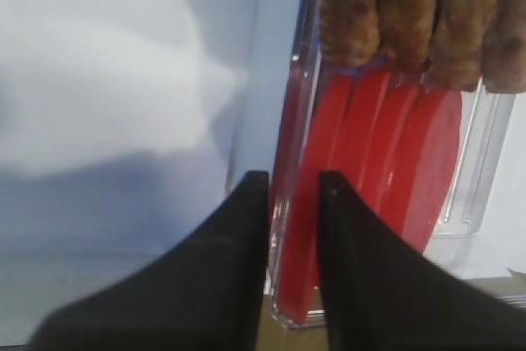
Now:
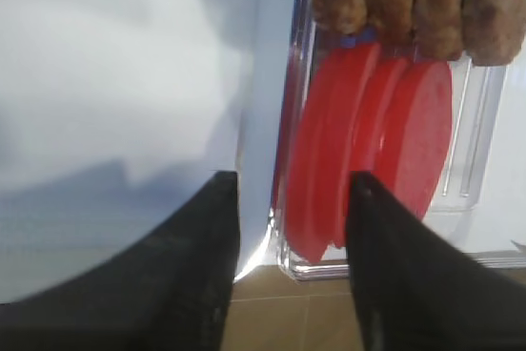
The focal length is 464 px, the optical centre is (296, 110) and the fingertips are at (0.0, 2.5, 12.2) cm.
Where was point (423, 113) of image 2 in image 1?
[434, 143]
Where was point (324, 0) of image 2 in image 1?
[335, 34]
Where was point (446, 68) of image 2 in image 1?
[458, 96]
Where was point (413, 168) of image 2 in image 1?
[421, 198]
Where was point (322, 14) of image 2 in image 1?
[331, 48]
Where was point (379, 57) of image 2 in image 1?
[388, 86]
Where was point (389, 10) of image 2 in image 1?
[404, 41]
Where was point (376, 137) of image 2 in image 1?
[387, 169]
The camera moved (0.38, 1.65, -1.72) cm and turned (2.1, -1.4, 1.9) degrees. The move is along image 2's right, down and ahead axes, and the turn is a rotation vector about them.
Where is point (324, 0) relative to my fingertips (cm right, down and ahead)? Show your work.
In image 1: (335, 34)
Lens distortion: small
Without the rotation = (335, 34) rotated by (-2.1, 1.4, -1.9) degrees = (344, 50)
Parallax in y = 50 − 0 = 50 px
Pixels from centre = 50 − 110 = -60 px
Depth = (focal length × move down − pixels from centre × move ahead) / parallax = (464 × 1.65 − (-60) × (-1.72)) / 50 = (765.6 − 103.2) / 50 = 662.4 / 50 = 13.2 cm
Right of the camera = (x − centre x) × depth / focal length = (324 − 296) × 13.2 / 464 = 0.8 cm
Down from the camera = (y − centre y) × depth / focal length = (0 − 110) × 13.2 / 464 = -3.1 cm
Offset = (right, down, depth) − fingertips = (0.8, -3.1, 13.2) − (0.0, 2.5, 12.2) = (0.8, -5.6, 1.0) cm
Between the fingers? no
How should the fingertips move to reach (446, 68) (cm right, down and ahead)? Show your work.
In image 1: (458, 96)
Lens distortion: small
Without the rotation = (458, 96) rotated by (-2.1, 1.4, -1.9) degrees = (470, 107)
Parallax in y = 107 − 68 = 39 px
Pixels from centre = 107 − 110 = -3 px
Depth = (focal length × move down − pixels from centre × move ahead) / parallax = (464 × 1.65 − (-3) × (-1.72)) / 39 = (765.6 − 5.16) / 39 = 760.44 / 39 = 19.5 cm
Right of the camera = (x − centre x) × depth / focal length = (446 − 296) × 19.5 / 464 = 6.3 cm
Down from the camera = (y − centre y) × depth / focal length = (68 − 110) × 19.5 / 464 = -1.8 cm
Offset = (right, down, depth) − fingertips = (6.3, -1.8, 19.5) − (0.0, 2.5, 12.2) = (6.3, -4.3, 7.3) cm
Between the fingers? no
